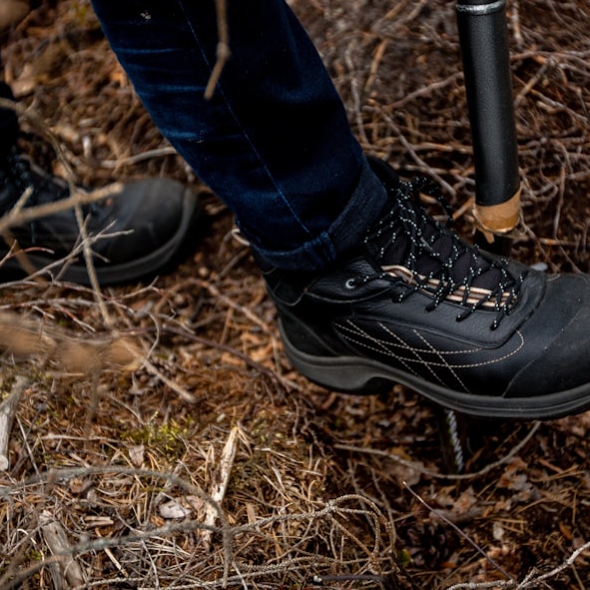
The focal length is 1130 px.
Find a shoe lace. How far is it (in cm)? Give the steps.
Position in the image: (438, 257)
Edge pixels: (384, 215), (510, 310)
Apparent span = sqrt((510 - 384)^2 + (310 - 215)^2) = 158 px
Physical span: about 11.6 cm
Depth = focal length * physical span / apparent span = 1130 * 11.6 / 158 = 83.0 cm
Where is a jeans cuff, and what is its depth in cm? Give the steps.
Position in the image: (336, 231)
Edge pixels: (283, 269), (386, 190)
Apparent span = sqrt((386 - 283)^2 + (269 - 190)^2) = 130 px
Physical span: about 9.2 cm
Depth = focal length * physical span / apparent span = 1130 * 9.2 / 130 = 80.0 cm
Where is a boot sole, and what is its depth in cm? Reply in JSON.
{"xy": [488, 403], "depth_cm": 82.6}
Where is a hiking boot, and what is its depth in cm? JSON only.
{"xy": [462, 321], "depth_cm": 82.6}
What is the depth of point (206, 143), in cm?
74.8
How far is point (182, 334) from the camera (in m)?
0.981
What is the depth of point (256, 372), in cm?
96.6
